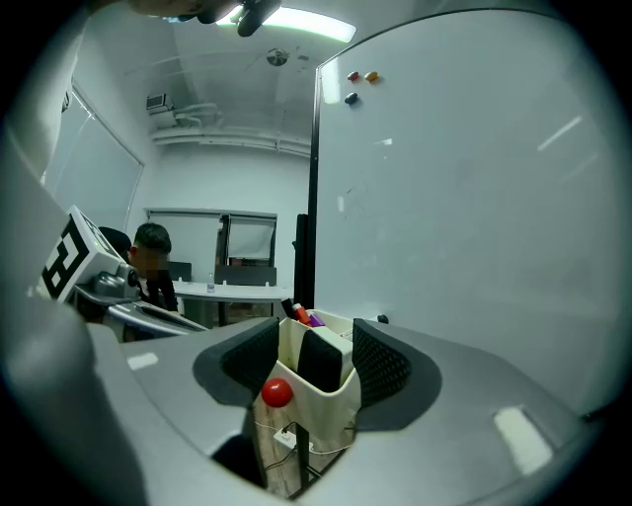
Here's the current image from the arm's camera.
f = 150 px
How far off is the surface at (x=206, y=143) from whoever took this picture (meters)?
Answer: ~1.711 meters
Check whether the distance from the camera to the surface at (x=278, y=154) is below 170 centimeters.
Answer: no
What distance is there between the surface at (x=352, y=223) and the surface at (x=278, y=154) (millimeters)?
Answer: ~2545 millimeters
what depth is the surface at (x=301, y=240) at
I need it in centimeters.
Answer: ~26.4 centimeters
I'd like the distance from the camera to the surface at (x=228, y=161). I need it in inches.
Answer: ~76.4 inches
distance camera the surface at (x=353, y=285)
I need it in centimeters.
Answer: ~19.7 centimeters
